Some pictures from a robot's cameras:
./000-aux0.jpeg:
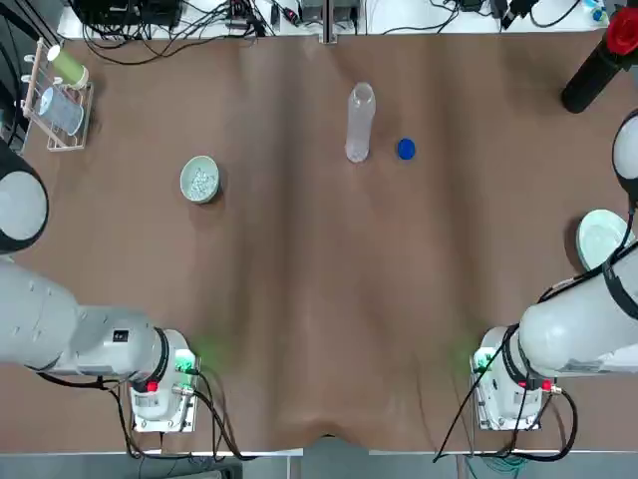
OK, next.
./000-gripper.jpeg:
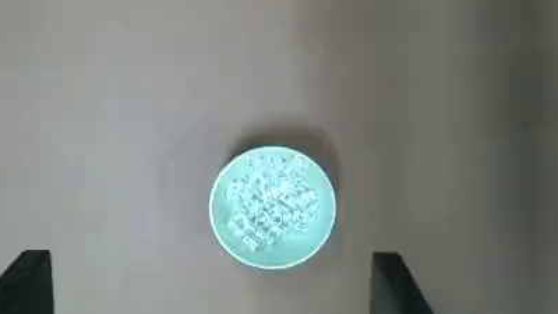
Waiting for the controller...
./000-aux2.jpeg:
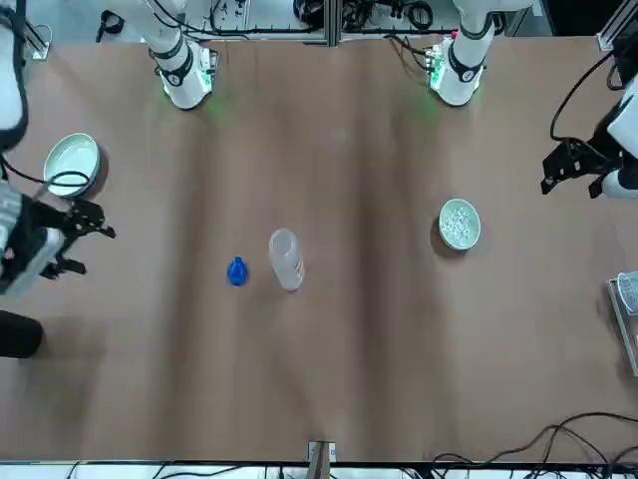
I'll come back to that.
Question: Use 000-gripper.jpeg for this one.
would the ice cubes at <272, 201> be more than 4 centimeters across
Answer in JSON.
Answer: {"value": true}

